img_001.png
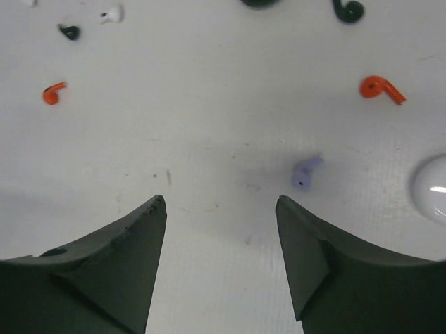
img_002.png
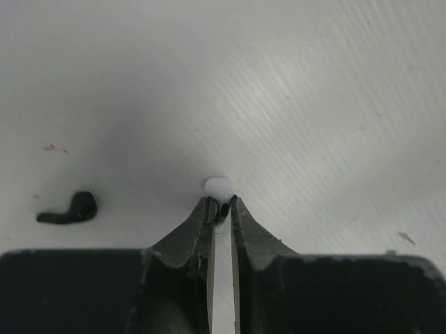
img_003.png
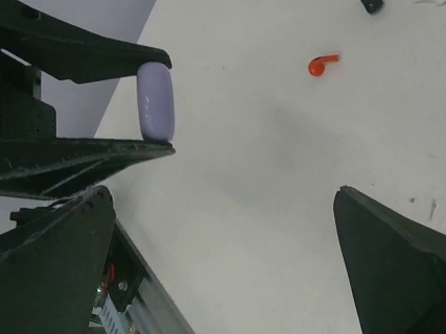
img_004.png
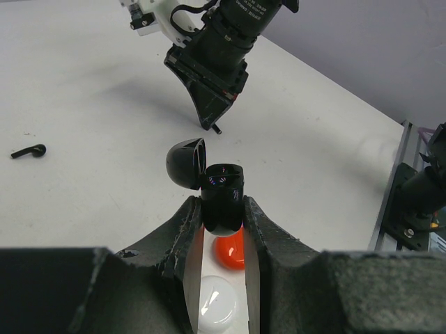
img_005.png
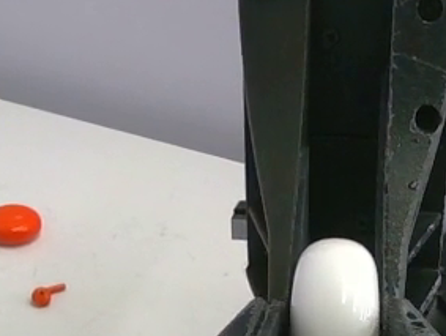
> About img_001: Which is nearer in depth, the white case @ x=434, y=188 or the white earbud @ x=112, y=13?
The white case
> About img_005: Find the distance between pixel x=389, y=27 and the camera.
About 19.4cm
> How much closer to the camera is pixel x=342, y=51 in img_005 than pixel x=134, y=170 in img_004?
13.2cm
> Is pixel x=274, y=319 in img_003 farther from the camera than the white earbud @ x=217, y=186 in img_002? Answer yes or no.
Yes
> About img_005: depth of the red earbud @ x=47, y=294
About 55.7cm
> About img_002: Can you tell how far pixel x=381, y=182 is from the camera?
About 16.1cm
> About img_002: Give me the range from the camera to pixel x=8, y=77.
About 12.7cm
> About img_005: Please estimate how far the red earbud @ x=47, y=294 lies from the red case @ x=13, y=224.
About 9.2cm
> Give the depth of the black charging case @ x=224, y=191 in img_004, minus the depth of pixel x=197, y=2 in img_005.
-66.1cm
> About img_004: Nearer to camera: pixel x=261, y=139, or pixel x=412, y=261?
Pixel x=412, y=261
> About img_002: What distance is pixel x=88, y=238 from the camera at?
About 15.0cm
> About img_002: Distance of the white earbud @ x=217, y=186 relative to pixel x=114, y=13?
About 9.7cm
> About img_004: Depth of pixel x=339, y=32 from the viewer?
About 65.7cm
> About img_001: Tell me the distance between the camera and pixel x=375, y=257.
About 6.9cm
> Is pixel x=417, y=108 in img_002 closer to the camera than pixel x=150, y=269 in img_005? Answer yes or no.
Yes
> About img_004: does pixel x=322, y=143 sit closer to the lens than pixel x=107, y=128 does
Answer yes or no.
No
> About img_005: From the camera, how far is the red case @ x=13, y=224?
About 61.6cm
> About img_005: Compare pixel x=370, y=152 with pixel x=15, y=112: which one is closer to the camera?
Pixel x=370, y=152
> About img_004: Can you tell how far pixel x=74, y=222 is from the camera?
About 27.1cm
